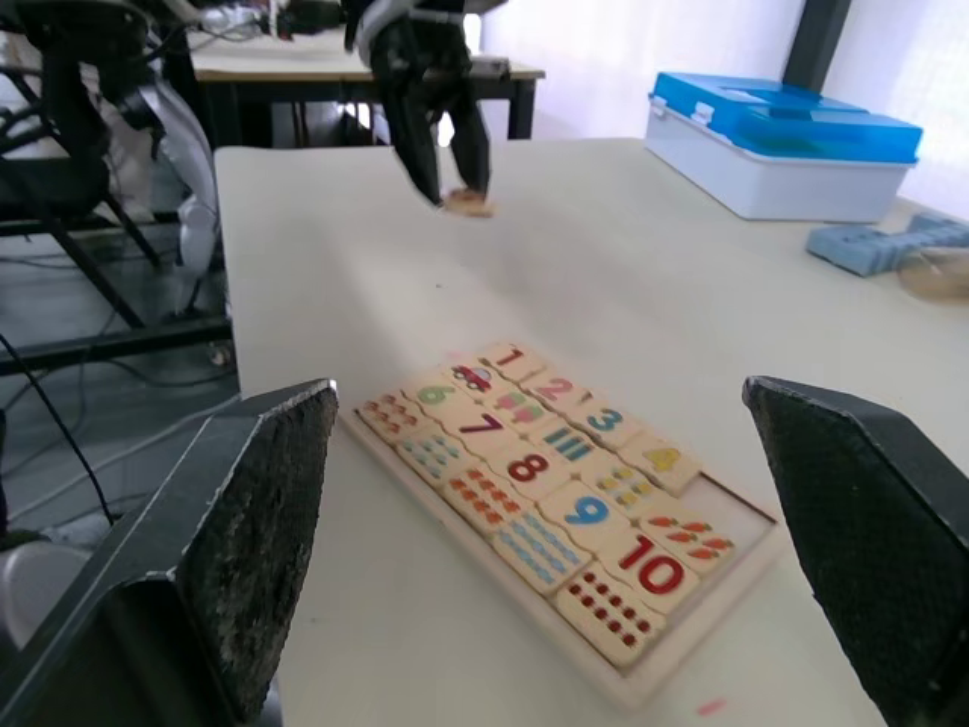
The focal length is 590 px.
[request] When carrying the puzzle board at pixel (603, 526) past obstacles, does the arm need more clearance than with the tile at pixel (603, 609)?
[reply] yes
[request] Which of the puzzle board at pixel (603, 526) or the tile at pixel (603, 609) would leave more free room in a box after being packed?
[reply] the tile
